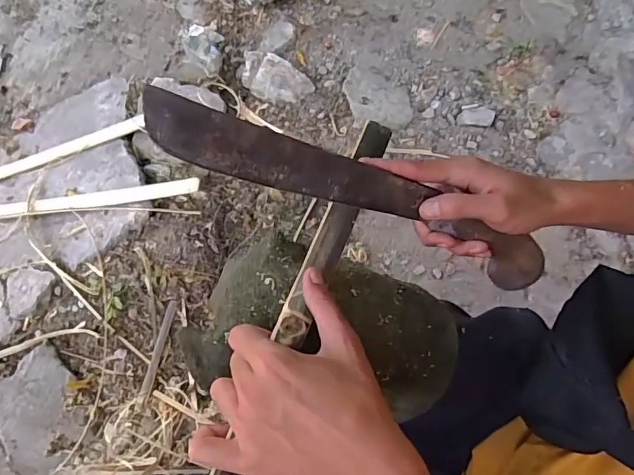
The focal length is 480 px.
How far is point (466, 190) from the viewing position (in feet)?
1.393

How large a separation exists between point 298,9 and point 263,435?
3.895 ft

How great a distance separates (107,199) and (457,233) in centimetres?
74.8

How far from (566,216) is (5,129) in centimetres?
120.2

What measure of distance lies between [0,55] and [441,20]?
1.127 metres

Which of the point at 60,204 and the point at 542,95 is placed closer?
the point at 60,204

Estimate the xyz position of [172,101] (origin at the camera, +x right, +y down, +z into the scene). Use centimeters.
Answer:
(-10.2, -9.6, 34.0)

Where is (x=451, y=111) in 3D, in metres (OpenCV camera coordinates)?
(0.314, -0.293, 1.134)

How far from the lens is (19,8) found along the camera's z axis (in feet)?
4.278

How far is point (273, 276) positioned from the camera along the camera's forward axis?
39.9cm

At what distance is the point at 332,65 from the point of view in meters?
1.185

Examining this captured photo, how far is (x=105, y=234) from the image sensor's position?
927mm

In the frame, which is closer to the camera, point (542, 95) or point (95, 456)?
point (95, 456)

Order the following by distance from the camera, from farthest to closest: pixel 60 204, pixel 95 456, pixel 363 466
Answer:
pixel 60 204 > pixel 95 456 > pixel 363 466

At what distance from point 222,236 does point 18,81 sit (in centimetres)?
69.5

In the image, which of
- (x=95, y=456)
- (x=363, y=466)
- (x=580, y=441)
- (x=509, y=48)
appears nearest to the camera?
(x=363, y=466)

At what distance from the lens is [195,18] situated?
124.5 centimetres

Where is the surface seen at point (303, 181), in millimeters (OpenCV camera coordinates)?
(-11, -45, 394)

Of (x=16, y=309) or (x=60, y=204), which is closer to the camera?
(x=16, y=309)

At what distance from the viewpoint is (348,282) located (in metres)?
0.422

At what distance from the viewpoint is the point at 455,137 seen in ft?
3.653

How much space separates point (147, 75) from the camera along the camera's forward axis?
1173mm

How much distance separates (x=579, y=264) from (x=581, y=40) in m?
0.602
